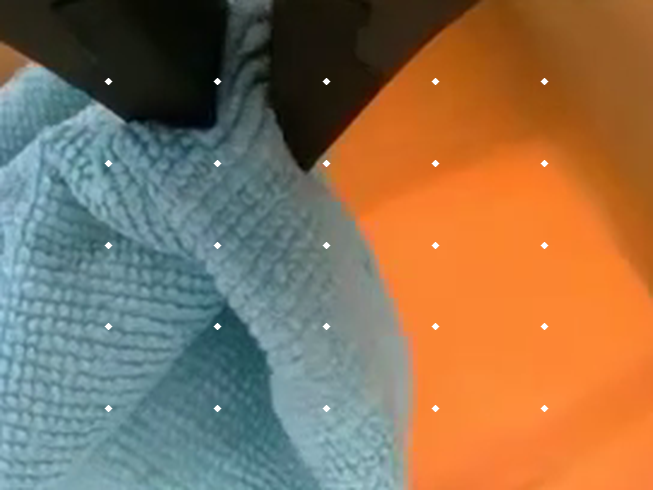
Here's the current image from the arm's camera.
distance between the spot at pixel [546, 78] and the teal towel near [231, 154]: 0.139 meters
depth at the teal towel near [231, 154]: 0.087 meters
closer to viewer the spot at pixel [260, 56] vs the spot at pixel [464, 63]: the spot at pixel [260, 56]
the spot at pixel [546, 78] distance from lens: 0.203 meters
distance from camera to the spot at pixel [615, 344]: 0.181 meters
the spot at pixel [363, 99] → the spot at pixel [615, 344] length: 0.126 meters
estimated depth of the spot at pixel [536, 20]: 0.207 meters
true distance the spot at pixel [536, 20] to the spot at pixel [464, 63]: 0.022 meters
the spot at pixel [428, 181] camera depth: 0.194 meters
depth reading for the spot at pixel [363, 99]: 0.080 meters
